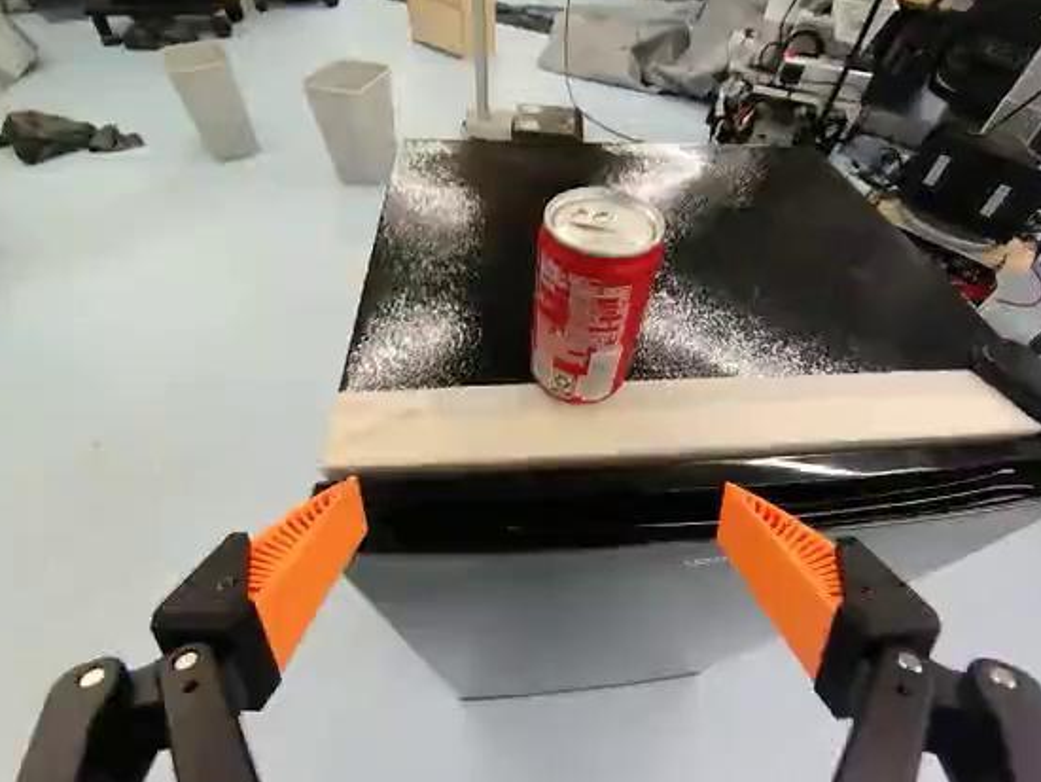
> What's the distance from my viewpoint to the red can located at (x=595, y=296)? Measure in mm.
208
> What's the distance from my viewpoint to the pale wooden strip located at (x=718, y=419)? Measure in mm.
268
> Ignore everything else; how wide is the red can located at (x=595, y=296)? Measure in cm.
5.6
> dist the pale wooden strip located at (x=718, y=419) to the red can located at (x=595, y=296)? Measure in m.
0.116
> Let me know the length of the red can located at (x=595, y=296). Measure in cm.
11.3
